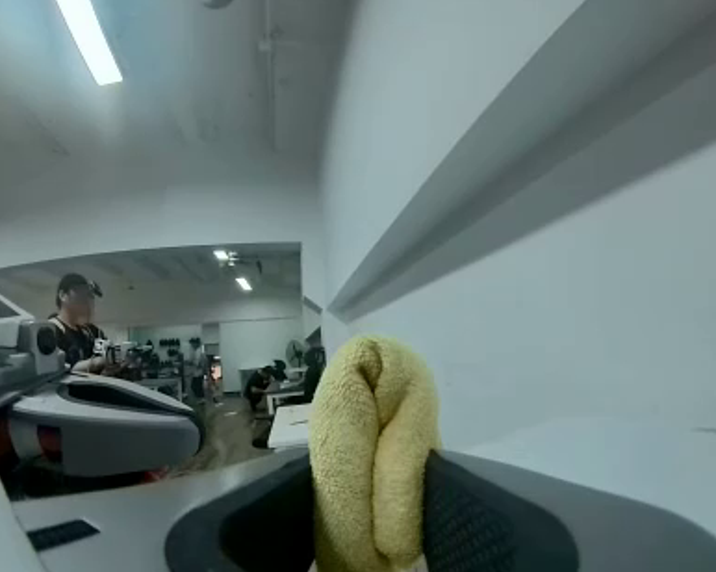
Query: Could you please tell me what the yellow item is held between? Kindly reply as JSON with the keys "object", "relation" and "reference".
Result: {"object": "yellow item", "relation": "between", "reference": "two dark gripper jaws"}
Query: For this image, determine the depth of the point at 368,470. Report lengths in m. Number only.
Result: 0.084
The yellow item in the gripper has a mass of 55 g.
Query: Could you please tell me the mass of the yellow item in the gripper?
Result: It is 55 g.
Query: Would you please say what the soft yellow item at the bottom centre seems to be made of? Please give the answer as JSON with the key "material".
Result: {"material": "fluffy fabric, like terry cloth or microfibre"}
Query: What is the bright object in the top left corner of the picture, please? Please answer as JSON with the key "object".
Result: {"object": "ceiling light"}
